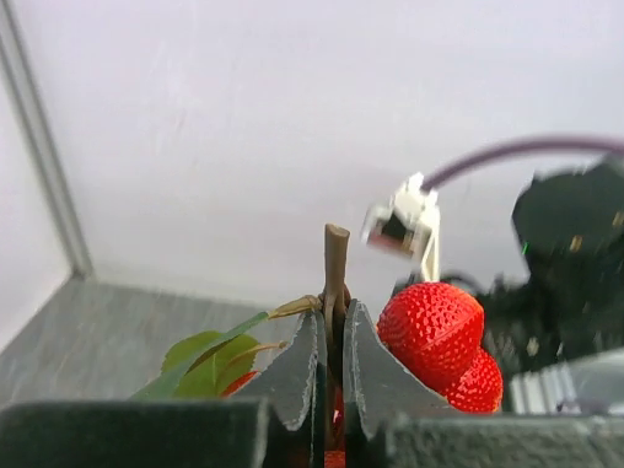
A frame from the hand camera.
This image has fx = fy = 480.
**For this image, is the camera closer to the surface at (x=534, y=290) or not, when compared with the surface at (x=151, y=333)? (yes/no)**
Yes

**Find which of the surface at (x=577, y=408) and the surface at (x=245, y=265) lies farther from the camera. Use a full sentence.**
From the camera's viewpoint, the farther of the surface at (x=577, y=408) and the surface at (x=245, y=265) is the surface at (x=245, y=265).

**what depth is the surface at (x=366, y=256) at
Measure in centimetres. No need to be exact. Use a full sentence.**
From the viewpoint of this photo, the surface at (x=366, y=256) is 74 cm away.

